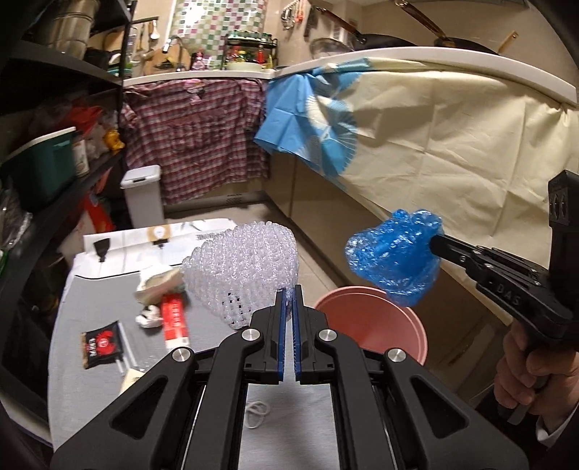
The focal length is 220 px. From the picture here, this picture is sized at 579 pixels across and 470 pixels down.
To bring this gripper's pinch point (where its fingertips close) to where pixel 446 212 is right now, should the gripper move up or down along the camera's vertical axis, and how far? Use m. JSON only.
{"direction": "up", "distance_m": 0.080}

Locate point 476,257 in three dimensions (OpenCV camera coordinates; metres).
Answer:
(0.141, 0.017, 0.124)

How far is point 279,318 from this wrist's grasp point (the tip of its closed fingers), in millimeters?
40

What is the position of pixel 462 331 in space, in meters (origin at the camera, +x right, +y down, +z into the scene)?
(0.400, 0.222, 0.365)

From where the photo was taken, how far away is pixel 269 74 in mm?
990

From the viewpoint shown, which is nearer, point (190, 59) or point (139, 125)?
point (139, 125)

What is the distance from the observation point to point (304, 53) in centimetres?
102.1

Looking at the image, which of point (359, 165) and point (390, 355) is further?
point (359, 165)

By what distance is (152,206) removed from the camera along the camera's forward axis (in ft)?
2.987

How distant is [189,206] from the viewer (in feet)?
4.028

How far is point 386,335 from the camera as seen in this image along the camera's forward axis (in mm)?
467

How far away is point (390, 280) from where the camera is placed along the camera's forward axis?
0.191m

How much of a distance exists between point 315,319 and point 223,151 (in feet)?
3.974

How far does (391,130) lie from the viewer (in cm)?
43.7

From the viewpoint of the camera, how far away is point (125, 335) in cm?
26.0

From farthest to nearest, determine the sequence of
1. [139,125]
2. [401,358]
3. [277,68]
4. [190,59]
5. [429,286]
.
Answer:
[190,59]
[277,68]
[139,125]
[429,286]
[401,358]

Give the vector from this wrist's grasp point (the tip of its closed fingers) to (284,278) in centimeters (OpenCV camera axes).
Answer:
(-0.3, -0.8, 0.6)

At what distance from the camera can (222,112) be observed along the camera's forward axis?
1011 mm

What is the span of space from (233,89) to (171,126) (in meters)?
0.377

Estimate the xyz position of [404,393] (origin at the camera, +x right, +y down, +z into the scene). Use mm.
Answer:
(33, 45, 45)

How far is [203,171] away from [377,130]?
3.153ft

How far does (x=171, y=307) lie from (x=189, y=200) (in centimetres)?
104.5

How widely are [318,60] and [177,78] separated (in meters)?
0.712

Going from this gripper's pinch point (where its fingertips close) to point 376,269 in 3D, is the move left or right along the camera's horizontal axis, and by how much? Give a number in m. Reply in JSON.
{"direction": "right", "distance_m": 0.082}

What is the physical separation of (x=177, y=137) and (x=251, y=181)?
1.733 ft

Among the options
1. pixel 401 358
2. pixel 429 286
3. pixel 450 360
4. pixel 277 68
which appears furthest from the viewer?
pixel 277 68

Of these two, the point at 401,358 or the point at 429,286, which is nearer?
the point at 401,358
